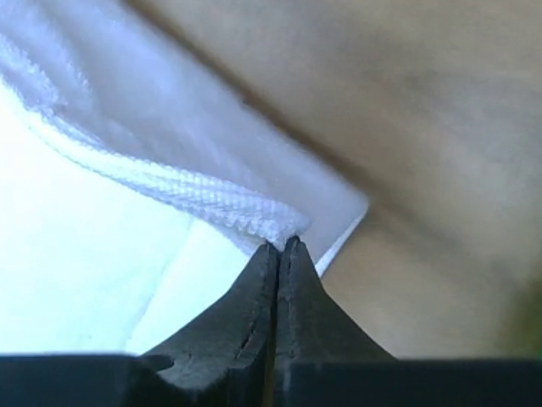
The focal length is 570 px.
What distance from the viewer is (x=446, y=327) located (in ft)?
0.938

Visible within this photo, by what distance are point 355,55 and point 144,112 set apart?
11.0 cm

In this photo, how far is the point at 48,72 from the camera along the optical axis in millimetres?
290

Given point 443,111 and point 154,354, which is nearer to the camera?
point 154,354

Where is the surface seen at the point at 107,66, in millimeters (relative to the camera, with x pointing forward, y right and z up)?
(294, -84, 70)

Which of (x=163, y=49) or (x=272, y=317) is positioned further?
(x=163, y=49)

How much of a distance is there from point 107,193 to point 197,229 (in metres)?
0.055

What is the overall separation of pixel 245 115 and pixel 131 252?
101 millimetres

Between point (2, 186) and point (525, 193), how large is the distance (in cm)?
28.5

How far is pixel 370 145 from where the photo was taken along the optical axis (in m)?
0.281

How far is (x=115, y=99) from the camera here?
291 mm

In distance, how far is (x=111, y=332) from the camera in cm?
33.1

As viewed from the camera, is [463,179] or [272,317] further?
[463,179]

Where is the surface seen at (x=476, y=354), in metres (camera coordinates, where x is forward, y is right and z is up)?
(0.284, 0.104, -0.076)

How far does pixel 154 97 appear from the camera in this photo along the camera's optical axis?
29.2 cm

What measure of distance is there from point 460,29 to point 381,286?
133 mm

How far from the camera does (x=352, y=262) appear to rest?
29.2 centimetres

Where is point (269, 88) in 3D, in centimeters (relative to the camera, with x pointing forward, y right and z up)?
(28.9, -0.1, 5.9)

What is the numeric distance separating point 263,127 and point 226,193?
12.9 centimetres

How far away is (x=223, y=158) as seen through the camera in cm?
28.6

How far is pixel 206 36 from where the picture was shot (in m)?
0.292
